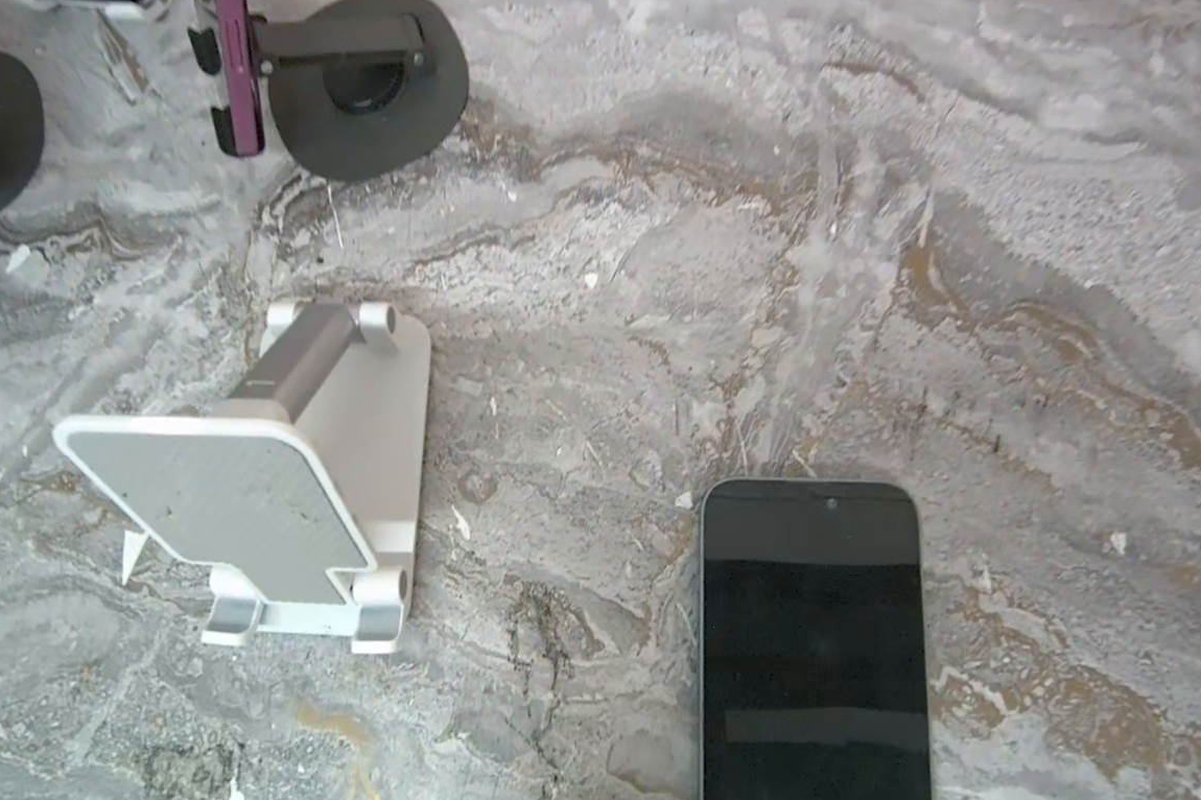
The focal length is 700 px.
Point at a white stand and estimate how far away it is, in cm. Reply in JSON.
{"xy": [276, 487], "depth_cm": 17.6}
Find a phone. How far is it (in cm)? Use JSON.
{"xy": [811, 643], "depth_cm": 22.6}
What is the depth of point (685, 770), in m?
0.23
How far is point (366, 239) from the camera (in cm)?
27.9
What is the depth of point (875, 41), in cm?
27.7
